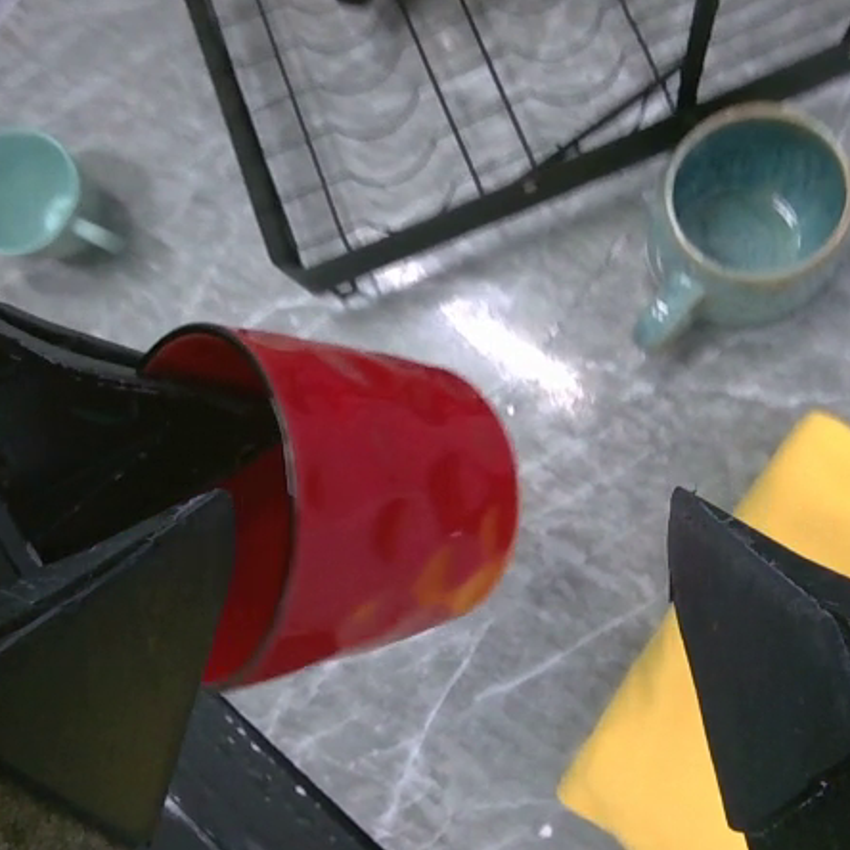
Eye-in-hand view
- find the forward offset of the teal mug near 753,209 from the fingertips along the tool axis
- 30.1 centimeters
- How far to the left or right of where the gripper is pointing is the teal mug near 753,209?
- 17.1 centimeters to the right
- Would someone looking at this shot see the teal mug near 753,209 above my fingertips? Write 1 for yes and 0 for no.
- 1
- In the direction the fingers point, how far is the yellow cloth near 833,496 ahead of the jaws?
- 13.8 centimeters
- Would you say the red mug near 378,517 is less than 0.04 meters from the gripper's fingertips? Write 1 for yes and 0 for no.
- 1
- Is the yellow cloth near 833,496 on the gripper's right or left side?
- right
